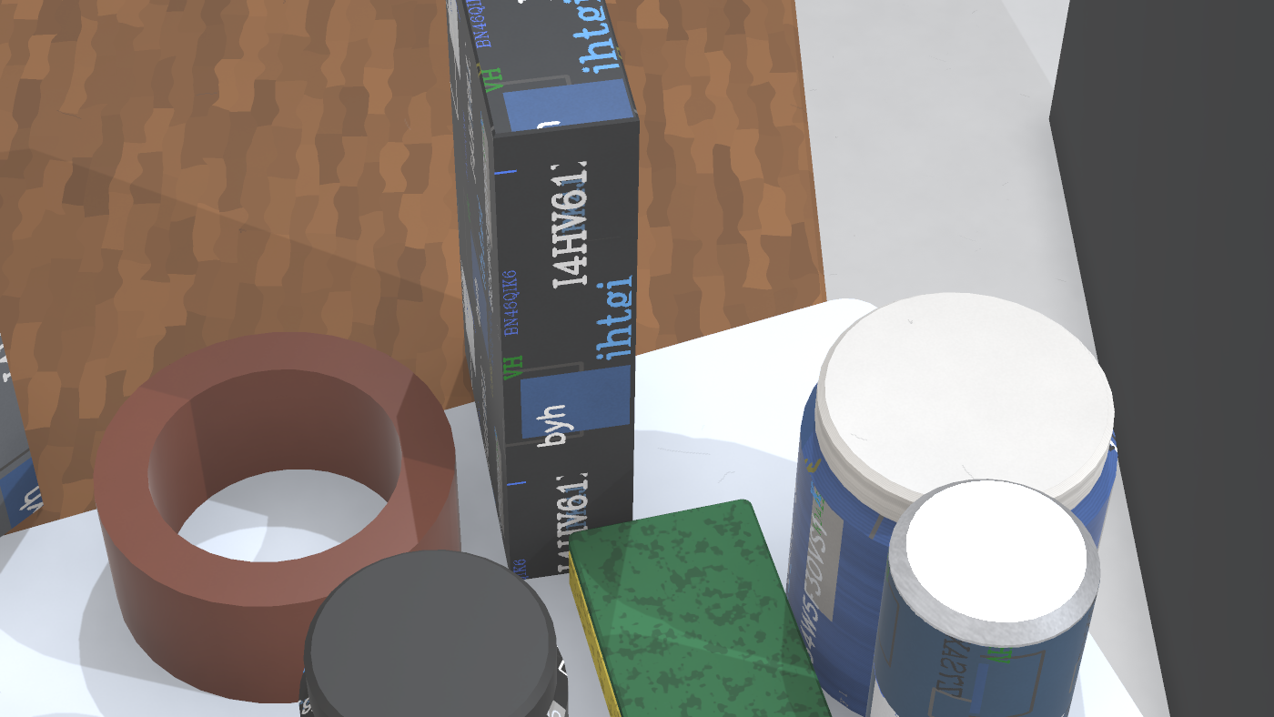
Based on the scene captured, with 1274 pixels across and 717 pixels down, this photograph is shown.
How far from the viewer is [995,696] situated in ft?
2.08

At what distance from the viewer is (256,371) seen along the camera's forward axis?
0.79 meters

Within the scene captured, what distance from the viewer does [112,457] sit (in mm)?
762

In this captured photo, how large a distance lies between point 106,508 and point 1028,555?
0.28m

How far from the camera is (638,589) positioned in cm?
76.0

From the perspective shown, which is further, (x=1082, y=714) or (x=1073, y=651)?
(x=1082, y=714)

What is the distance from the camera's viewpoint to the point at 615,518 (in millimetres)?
778

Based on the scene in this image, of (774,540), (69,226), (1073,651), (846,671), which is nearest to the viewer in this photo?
(1073,651)

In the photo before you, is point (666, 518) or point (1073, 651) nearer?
point (1073, 651)

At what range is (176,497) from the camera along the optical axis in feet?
2.61

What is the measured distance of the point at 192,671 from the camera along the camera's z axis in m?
0.76

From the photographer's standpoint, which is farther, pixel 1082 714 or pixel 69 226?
pixel 69 226

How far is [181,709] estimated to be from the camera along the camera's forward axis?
2.487 feet

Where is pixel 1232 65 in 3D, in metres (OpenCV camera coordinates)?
(0.387, -0.191, 1.647)

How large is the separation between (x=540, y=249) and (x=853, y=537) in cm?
11.7

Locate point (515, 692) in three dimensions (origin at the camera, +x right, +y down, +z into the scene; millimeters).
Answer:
(-30, 82, 622)

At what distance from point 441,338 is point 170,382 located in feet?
0.37

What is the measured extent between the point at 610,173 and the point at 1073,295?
1.50 metres

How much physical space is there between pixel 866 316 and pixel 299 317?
0.23 metres

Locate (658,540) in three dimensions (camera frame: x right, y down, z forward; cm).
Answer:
(0.7, 5.5, 77.3)

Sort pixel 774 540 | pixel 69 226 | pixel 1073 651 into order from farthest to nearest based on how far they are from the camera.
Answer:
pixel 69 226
pixel 774 540
pixel 1073 651

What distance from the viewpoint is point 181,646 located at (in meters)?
0.75
